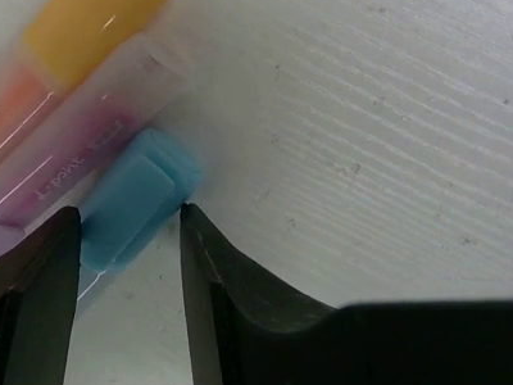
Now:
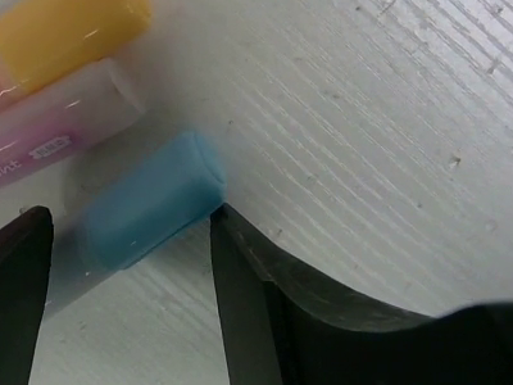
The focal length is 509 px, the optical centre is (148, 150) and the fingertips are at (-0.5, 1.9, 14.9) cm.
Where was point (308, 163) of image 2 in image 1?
[370, 87]
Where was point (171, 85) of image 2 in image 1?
[208, 44]
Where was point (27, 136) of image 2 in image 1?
[81, 130]
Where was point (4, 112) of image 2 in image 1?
[54, 113]
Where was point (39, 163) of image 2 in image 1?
[100, 153]
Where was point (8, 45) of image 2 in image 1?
[43, 48]
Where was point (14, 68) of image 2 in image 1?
[54, 69]
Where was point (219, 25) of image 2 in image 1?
out of view
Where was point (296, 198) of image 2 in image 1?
[366, 127]
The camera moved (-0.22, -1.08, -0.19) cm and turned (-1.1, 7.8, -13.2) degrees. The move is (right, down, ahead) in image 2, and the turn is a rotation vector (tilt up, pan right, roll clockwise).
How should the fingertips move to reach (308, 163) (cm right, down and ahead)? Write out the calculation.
Match in image 1: (370, 87)
Lens distortion: small
With the camera's turn undone = (370, 87) rotated by (1.1, -7.8, 13.2) degrees = (302, 123)
Disparity in y = 123 - 163 = -40 px
Pixels from centre = 123 - 150 = -27 px
Depth = (focal length × move down - pixels from centre × move ahead) / disparity = (509 × (-1.08) - (-27) × (-0.19)) / (-40) = (-549.72 - 5.13) / (-40) = -554.85 / (-40) = 13.9 cm
Right of the camera = (x - centre x) × depth / focal length = (308 - 148) × 13.9 / 509 = 4.4 cm
Down from the camera = (y - centre y) × depth / focal length = (163 - 150) × 13.9 / 509 = 0.4 cm
From the fingertips = (right, down, depth) - fingertips = (4.4, 0.4, 13.9) - (-0.5, 1.9, 14.9) = (4.9, -1.5, -1.0) cm
Is that point where the fingertips would close? maybe
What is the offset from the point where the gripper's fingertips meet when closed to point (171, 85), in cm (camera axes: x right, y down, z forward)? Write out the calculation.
Match in image 1: (208, 44)
Lens distortion: small
With the camera's turn undone = (208, 44) rotated by (1.1, -7.8, 13.2) degrees = (163, 43)
Disparity in y = 43 - 85 = -42 px
Pixels from centre = 43 - 150 = -107 px
Depth = (focal length × move down - pixels from centre × move ahead) / disparity = (509 × (-1.08) - (-107) × (-0.19)) / (-42) = (-549.72 - 20.33) / (-42) = -570.05 / (-42) = 13.6 cm
Right of the camera = (x - centre x) × depth / focal length = (171 - 148) × 13.6 / 509 = 0.6 cm
Down from the camera = (y - centre y) × depth / focal length = (85 - 150) × 13.6 / 509 = -1.7 cm
From the fingertips = (right, down, depth) - fingertips = (0.6, -1.7, 13.6) - (-0.5, 1.9, 14.9) = (1.1, -3.6, -1.3) cm
Is that point where the fingertips would close? no
